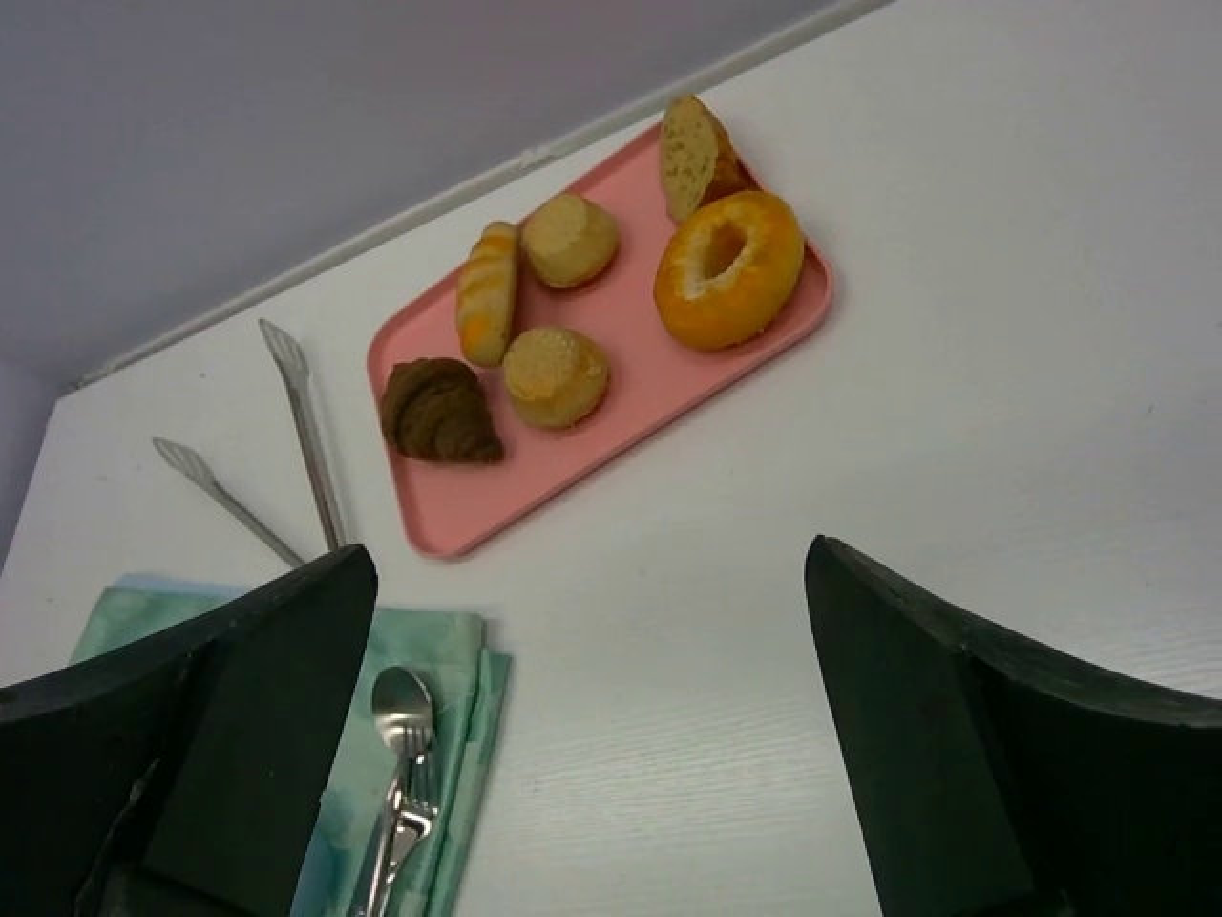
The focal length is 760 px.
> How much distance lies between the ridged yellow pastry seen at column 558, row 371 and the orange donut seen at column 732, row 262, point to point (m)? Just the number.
0.116
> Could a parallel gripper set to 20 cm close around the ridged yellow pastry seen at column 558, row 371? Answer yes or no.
Yes.
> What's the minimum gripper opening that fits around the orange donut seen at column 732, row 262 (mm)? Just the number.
93
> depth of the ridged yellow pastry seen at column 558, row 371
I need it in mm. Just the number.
440
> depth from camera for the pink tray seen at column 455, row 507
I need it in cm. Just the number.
48.4
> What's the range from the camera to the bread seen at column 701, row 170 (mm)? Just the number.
455
